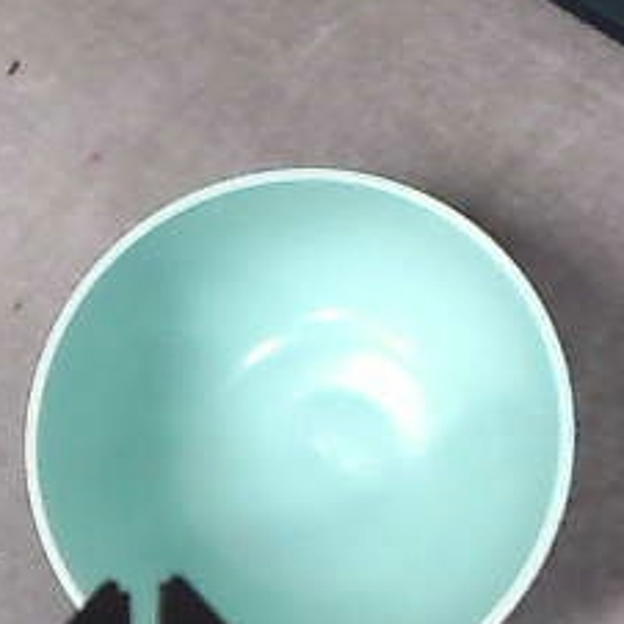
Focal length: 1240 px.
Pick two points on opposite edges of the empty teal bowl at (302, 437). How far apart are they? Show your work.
True size: about 10.8 cm
Edges: (63, 313), (554, 539)
Size in pixels = sqrt((554 - 63)^2 + (539 - 313)^2) = 541 px
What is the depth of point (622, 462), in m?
0.298
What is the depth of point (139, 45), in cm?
37.0
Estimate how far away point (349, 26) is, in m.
0.350
